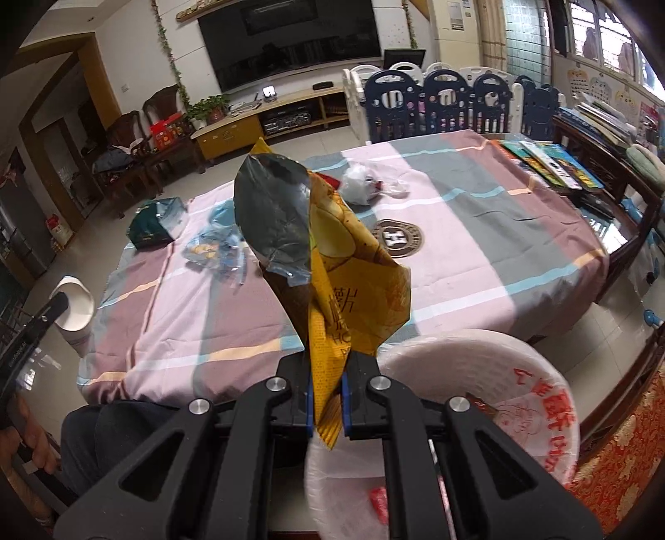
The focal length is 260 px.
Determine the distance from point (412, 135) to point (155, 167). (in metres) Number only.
2.56
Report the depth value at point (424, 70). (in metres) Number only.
1.95
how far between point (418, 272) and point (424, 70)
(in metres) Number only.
2.81
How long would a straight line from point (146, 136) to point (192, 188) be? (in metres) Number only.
1.14
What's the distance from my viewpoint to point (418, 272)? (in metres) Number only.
0.32
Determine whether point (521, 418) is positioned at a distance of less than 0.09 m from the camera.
no
